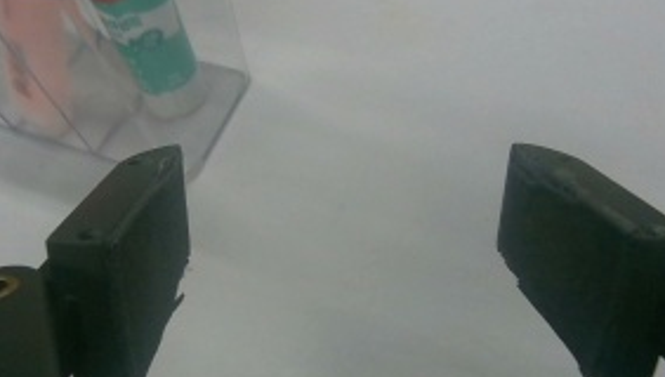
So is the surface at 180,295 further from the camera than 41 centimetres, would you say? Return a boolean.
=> False
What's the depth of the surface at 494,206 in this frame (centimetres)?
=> 17.9
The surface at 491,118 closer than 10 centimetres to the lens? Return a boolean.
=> False
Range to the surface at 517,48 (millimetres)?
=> 217
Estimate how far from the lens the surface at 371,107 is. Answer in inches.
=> 8.1
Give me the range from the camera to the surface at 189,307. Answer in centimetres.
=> 16.5
